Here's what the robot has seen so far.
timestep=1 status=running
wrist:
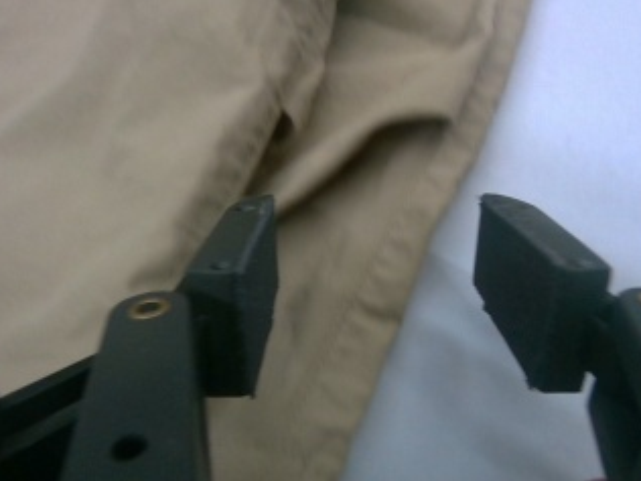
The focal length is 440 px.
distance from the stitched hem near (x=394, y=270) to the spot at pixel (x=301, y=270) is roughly 2 centimeters
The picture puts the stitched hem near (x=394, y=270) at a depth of 10 centimeters.
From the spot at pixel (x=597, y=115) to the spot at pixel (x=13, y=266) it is 18 centimeters.
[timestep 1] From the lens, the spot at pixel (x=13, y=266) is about 13 centimeters away.
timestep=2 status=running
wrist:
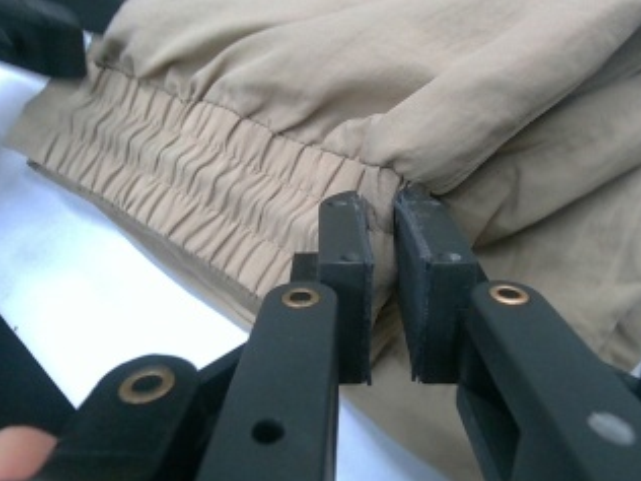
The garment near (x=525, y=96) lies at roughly 9 centimeters from the camera.
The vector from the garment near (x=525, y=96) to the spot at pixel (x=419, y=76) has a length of 3 centimeters.
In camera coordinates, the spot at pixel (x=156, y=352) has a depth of 16 centimeters.
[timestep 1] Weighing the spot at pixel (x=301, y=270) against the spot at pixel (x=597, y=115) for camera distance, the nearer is the spot at pixel (x=301, y=270).
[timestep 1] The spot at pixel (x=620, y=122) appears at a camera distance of 13 centimeters.
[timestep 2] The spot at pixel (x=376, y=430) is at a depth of 12 centimeters.
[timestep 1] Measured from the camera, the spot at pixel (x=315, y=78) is 14 centimeters away.
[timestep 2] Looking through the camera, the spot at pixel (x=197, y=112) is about 17 centimeters away.
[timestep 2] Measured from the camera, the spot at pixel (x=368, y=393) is 12 centimeters away.
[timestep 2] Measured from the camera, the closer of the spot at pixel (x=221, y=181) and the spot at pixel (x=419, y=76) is the spot at pixel (x=419, y=76).
